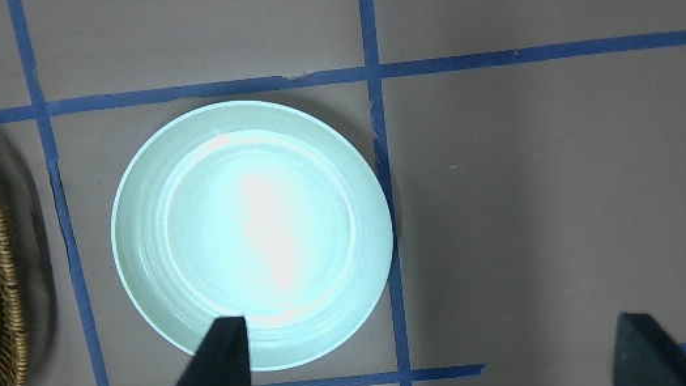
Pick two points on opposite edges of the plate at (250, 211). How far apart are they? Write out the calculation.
Physical size ≈ 19.7 cm
Edges: (115, 197), (388, 269)
Apparent size = √((388 - 115)² + (269 - 197)²) = 282 px
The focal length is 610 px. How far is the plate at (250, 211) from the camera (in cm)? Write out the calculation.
Depth = focal length · physical size / apparent size = 610 · 19.7 / 282 = 42.6 cm
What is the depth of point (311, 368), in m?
0.479
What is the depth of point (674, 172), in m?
0.443
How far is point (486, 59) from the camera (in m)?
0.425
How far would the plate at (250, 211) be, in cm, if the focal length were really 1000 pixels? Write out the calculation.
Depth = focal length · physical size / apparent size = 1000 · 19.7 / 282 = 69.9 cm
